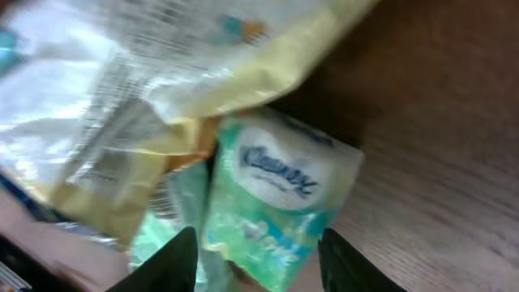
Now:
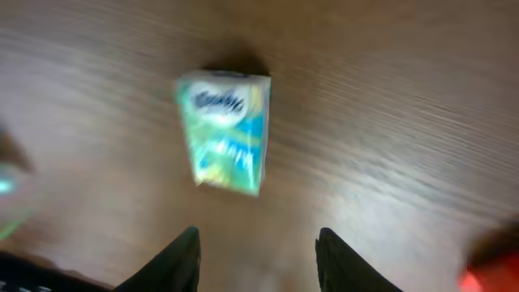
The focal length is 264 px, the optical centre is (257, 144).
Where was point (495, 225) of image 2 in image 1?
out of view
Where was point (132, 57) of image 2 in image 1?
out of view
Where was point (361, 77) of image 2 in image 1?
out of view
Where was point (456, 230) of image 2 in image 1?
out of view
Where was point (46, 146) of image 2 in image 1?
out of view
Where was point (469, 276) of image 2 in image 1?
out of view
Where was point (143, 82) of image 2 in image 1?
out of view
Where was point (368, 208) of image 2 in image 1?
out of view
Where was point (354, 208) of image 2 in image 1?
out of view
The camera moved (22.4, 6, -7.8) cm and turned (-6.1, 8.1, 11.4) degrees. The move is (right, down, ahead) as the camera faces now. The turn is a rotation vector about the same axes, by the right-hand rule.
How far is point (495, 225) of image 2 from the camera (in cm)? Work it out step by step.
In image 1: out of view, so can't triangulate
Estimated depth ≈ 18.9 cm
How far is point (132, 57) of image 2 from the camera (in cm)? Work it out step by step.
In image 1: out of view, so can't triangulate
Estimated depth ≈ 17.6 cm
